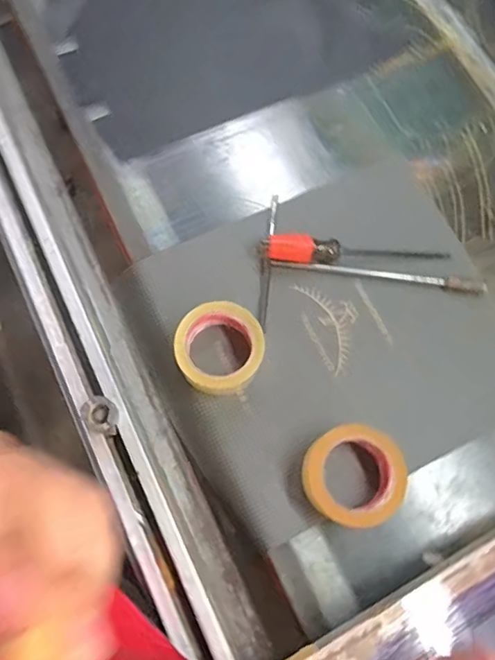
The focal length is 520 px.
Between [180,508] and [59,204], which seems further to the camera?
[59,204]

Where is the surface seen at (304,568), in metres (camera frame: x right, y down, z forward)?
(0.063, 0.264, 0.573)

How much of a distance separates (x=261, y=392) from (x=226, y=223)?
8.98 inches

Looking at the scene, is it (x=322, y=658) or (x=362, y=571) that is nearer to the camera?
(x=322, y=658)

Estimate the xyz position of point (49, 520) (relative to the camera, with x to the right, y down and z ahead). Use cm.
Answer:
(-6.2, 5.9, 16.1)

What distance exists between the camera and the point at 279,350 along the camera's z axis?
66.3 centimetres

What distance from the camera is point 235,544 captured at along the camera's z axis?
23.74 inches

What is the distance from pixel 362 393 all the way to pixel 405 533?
16.5 centimetres

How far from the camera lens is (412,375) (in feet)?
2.114

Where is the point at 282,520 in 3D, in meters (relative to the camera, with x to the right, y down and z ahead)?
(0.040, 0.221, 0.599)

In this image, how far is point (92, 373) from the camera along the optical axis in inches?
24.03

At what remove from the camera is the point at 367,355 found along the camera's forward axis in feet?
2.122

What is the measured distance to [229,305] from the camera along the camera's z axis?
0.608 m

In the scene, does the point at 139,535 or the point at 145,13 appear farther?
the point at 145,13

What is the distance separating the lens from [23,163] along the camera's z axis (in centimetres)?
69.2

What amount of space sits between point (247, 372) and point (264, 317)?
97mm

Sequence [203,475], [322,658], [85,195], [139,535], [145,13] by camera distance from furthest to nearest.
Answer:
[85,195] → [145,13] → [203,475] → [139,535] → [322,658]

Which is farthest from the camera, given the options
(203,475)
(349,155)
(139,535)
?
(349,155)

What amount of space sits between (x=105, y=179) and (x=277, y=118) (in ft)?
0.848

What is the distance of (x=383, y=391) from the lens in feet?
2.105

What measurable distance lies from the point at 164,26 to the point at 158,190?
0.956ft

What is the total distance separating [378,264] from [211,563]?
1.346 feet

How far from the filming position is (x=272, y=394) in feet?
2.153
